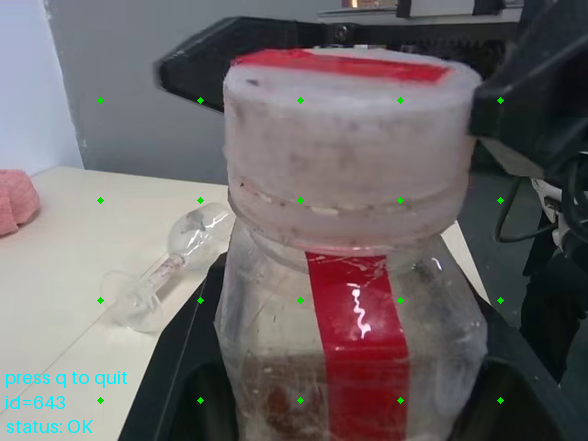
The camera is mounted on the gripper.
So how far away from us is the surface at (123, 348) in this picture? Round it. 0.32 m
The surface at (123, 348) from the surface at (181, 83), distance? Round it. 0.30 m
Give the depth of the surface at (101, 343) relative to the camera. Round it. 0.32 m
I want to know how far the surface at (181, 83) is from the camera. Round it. 0.08 m
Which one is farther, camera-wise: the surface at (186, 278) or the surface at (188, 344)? the surface at (186, 278)
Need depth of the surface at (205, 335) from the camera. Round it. 0.06 m
